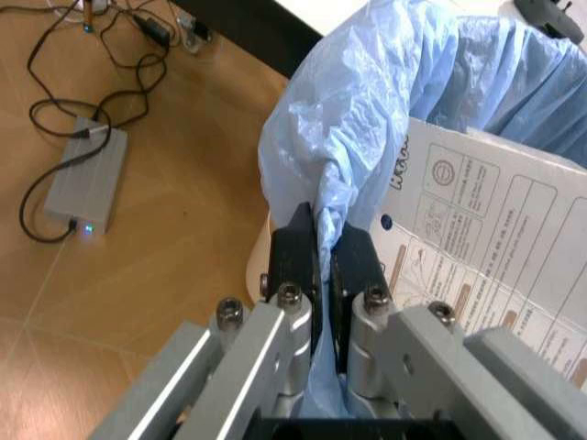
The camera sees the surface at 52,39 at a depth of 98.6 cm.
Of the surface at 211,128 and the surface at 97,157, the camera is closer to the surface at 97,157.
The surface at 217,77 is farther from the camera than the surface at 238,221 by 23.5 cm.
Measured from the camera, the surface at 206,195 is 103.2 cm away.
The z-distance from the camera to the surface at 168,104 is 110.7 cm.
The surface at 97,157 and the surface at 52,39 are 40.9 cm apart.
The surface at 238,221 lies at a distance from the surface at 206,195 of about 12.9 cm.
